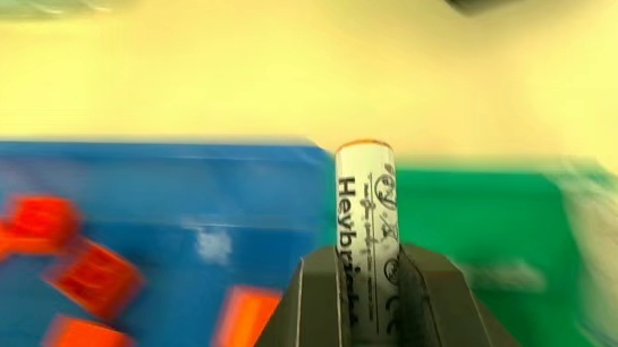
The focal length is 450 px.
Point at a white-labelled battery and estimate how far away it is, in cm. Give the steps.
Location: (367, 226)
Edge pixels: (337, 249), (398, 248)
Size in pixels = √((398 − 337)² + (249 − 248)²) = 61 px
Physical size ≈ 1.2 cm
Depth = focal length × physical size ÷ size in pixels = 450 × 1.2 ÷ 61 = 8.9 cm
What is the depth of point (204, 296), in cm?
23.0
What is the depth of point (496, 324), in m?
0.065
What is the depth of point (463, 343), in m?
0.062
